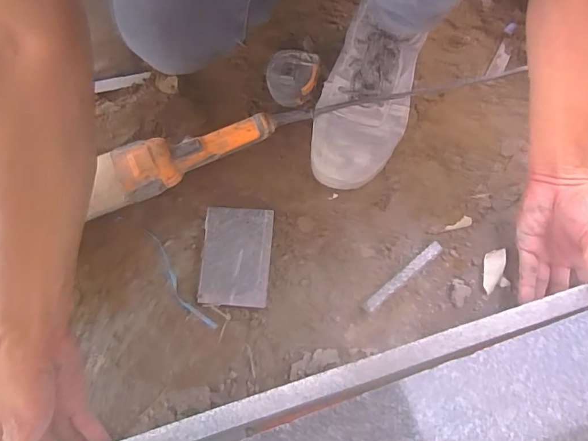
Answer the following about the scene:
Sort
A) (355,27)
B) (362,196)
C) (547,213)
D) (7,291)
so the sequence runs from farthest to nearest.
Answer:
(362,196), (355,27), (547,213), (7,291)

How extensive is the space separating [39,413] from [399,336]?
365 mm

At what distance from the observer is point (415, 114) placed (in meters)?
0.612

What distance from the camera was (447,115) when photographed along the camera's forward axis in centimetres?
61.1

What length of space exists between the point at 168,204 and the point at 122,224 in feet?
0.200

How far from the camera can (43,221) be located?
35.5 centimetres

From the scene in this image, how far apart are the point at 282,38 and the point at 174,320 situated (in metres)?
0.417

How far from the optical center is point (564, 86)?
0.406 meters

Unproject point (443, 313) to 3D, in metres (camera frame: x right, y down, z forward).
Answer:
(0.177, 0.110, 0.513)

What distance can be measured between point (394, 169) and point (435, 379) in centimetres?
28.2

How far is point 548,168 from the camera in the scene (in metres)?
0.457

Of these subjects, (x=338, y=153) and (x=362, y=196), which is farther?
(x=362, y=196)

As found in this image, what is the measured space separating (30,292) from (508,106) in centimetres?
61.1

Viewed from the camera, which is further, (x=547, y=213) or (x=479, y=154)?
(x=479, y=154)

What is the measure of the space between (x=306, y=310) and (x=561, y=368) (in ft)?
0.873

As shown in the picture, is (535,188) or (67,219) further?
(535,188)

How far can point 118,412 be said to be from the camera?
0.488 meters

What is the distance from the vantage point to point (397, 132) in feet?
1.832

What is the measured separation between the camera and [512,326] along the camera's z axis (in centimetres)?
42.3

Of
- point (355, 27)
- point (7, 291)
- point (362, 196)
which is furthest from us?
point (362, 196)

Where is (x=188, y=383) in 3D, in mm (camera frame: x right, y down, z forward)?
(-122, 190, 508)

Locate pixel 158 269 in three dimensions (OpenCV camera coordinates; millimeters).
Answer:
(-168, 61, 541)

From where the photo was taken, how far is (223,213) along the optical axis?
1.797 ft
